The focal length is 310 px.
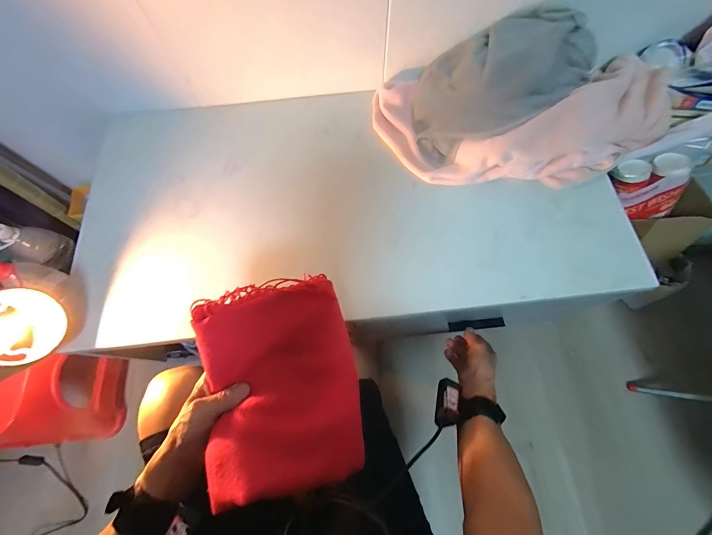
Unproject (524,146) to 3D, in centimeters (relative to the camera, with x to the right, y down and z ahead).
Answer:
(29.5, -21.1, 53.9)

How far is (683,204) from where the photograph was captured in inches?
27.45

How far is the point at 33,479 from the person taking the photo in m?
0.831

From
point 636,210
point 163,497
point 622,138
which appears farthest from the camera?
point 636,210

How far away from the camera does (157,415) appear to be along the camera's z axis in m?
0.440

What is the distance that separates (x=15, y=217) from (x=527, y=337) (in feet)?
4.672

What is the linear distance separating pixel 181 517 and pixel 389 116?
69.7 cm

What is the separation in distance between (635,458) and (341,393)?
104.5 centimetres

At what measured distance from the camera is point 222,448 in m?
0.315

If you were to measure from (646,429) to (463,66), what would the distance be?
1.088 metres

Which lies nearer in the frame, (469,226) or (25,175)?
(469,226)

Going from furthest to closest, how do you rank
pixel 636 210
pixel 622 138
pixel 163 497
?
1. pixel 636 210
2. pixel 622 138
3. pixel 163 497

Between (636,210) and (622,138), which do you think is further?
(636,210)

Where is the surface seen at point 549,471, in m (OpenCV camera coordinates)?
(0.510, 0.539, 0.815)

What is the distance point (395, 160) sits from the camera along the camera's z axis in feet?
2.012

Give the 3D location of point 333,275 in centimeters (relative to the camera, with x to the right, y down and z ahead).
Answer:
(-3.9, 1.4, 54.3)

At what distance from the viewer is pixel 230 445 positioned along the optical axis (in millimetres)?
314

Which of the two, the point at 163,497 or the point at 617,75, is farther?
the point at 617,75

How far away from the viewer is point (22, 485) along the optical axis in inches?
32.50

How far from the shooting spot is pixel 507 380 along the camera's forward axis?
3.055 feet

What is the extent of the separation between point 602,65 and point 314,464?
0.911 m

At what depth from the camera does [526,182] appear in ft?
1.930

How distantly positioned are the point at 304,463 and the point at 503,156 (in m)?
0.554
